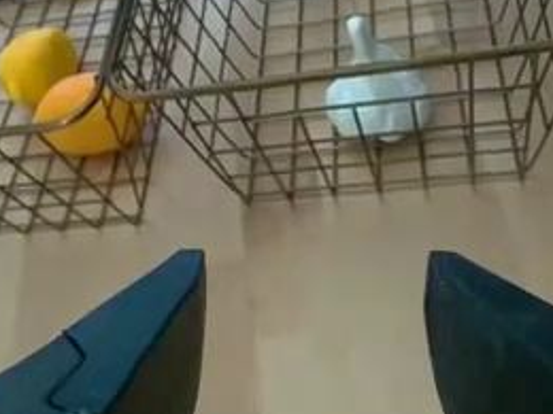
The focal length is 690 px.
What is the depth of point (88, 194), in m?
0.441
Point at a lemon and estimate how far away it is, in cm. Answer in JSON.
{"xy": [37, 60], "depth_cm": 47.7}
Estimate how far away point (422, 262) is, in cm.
35.1
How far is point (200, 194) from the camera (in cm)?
41.7
